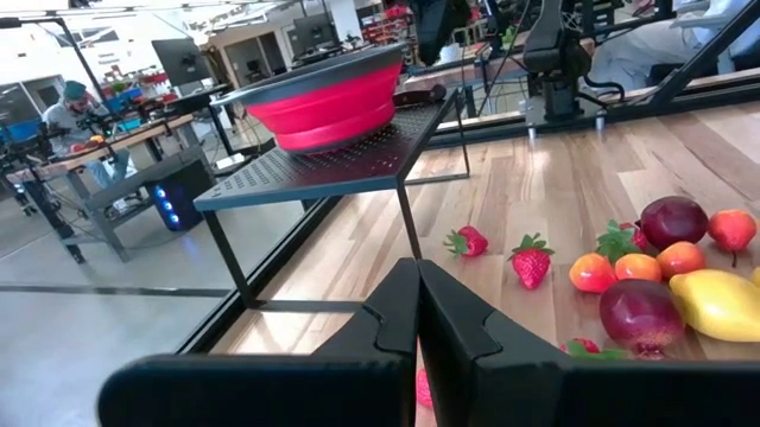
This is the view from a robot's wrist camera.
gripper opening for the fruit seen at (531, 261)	0.03 metres.
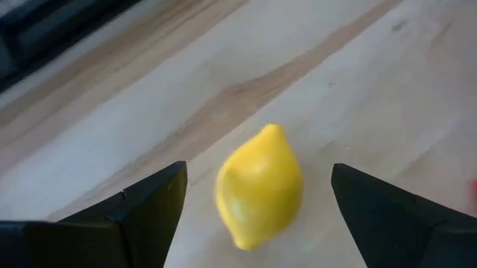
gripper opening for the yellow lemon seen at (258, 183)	0.04 metres.
